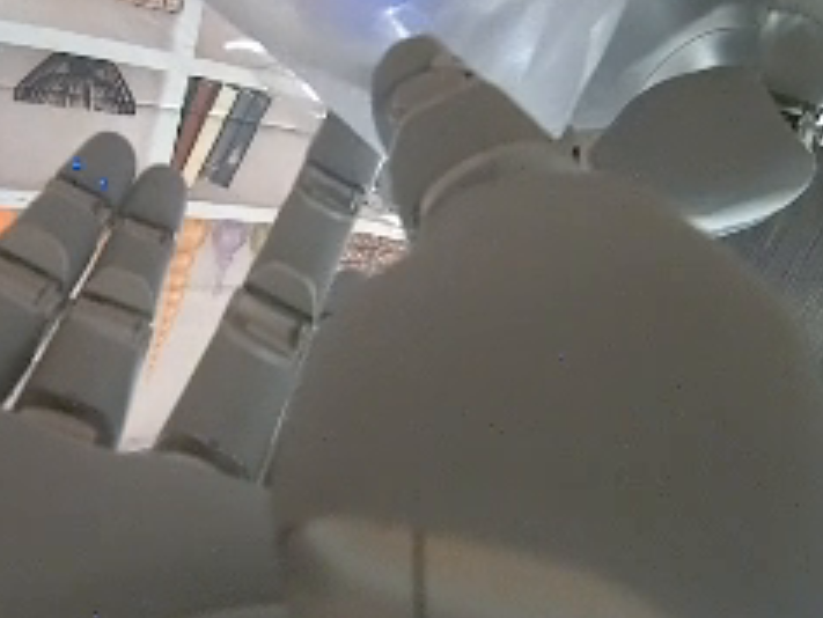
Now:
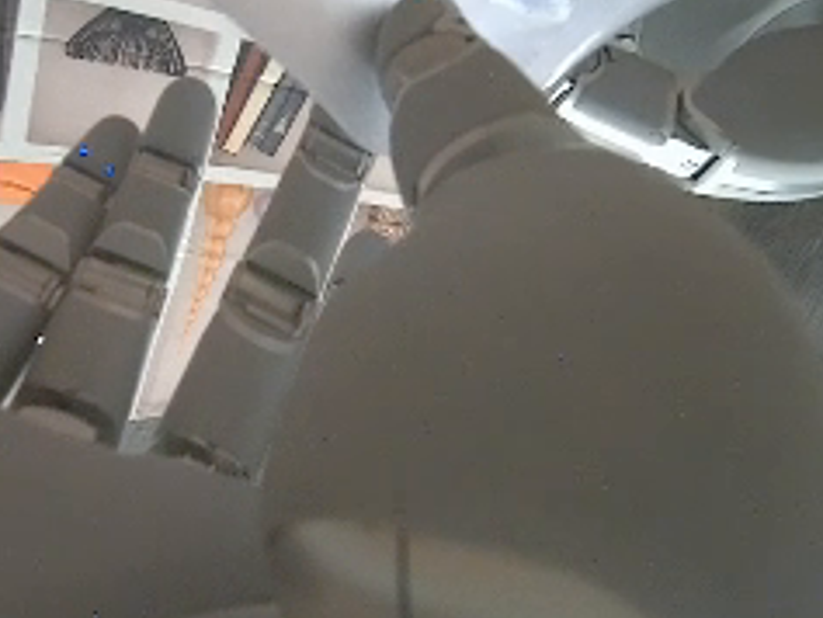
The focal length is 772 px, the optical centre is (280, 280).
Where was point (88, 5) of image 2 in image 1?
[35, 50]
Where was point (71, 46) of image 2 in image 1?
[19, 92]
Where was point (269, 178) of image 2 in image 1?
[222, 209]
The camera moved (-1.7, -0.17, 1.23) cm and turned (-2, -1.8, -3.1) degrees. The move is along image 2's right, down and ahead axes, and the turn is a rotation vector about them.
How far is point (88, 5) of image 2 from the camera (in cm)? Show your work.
Match in image 1: (35, 50)
Lens distortion: small, but non-square pixels can throw off triangulation
Estimated depth ≈ 64.1 cm
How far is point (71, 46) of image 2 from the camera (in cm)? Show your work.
Match in image 1: (19, 92)
Lens distortion: small, but non-square pixels can throw off triangulation
Estimated depth ≈ 65.3 cm
